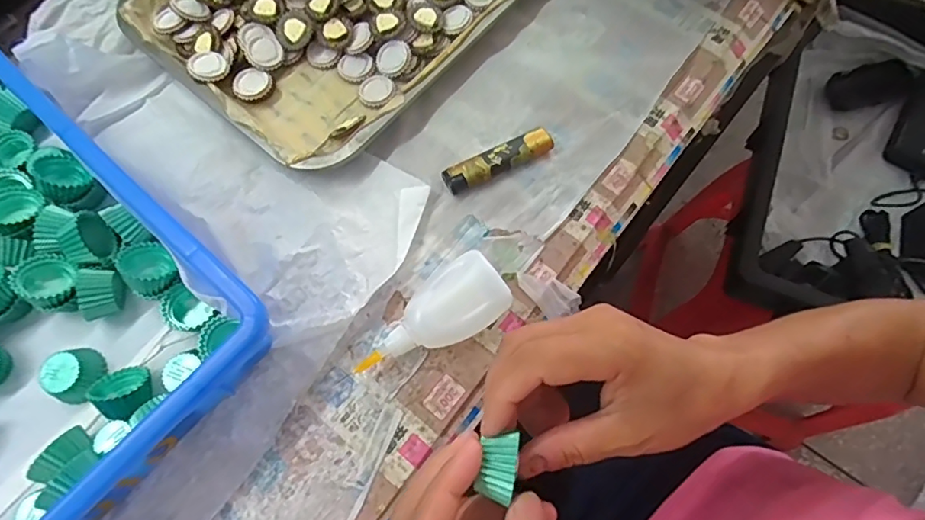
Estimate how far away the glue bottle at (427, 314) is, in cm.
32.7
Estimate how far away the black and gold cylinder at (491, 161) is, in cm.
37.4
